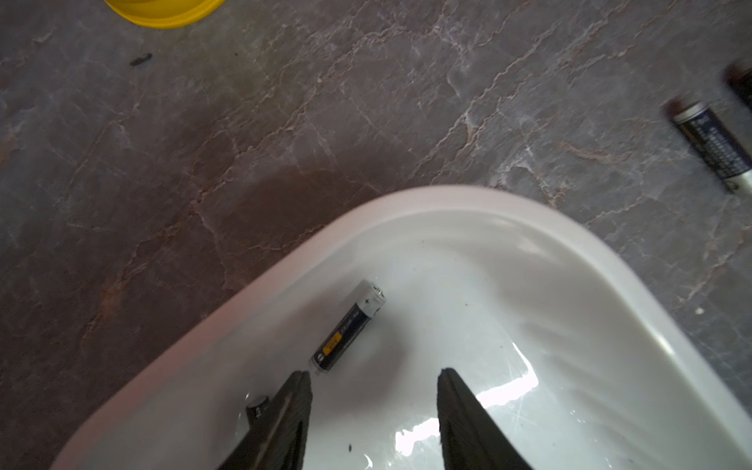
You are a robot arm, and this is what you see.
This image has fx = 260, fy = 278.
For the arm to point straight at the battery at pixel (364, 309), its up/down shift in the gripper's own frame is 1.0 cm up.
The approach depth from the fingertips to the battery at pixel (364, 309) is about 2.5 cm.
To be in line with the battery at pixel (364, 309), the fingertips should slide 0.4 cm to the left.
